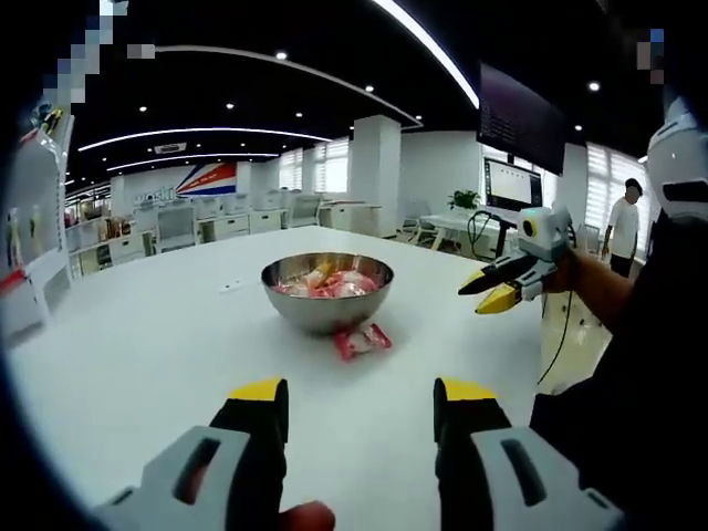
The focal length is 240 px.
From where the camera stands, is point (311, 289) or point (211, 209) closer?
point (311, 289)

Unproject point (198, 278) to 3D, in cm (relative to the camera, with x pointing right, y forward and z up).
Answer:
(-43.7, 51.6, -2.3)

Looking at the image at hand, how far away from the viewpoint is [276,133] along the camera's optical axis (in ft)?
15.22

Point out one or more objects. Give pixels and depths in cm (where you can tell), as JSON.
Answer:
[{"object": "standing person", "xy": [626, 225]}, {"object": "steel bowl", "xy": [328, 310], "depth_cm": 27.0}, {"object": "white table", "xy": [155, 343]}, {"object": "monitor", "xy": [512, 184], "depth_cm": 82.6}]

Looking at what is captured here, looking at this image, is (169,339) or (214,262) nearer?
(169,339)

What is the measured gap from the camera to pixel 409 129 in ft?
15.53

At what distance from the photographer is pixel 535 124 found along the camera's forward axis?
2.101 feet

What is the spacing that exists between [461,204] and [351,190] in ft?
8.31

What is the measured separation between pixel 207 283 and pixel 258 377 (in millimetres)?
371

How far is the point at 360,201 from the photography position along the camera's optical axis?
14.660 ft

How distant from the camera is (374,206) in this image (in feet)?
12.57

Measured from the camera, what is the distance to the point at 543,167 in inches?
29.88

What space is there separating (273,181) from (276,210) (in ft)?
14.87

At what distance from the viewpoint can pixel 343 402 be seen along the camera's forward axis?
22.1 centimetres

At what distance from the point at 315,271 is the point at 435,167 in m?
5.04

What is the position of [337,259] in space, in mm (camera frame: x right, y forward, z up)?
(-44, 432, 19)

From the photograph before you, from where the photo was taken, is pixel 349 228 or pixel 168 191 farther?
pixel 168 191

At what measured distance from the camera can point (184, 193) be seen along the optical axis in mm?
5450
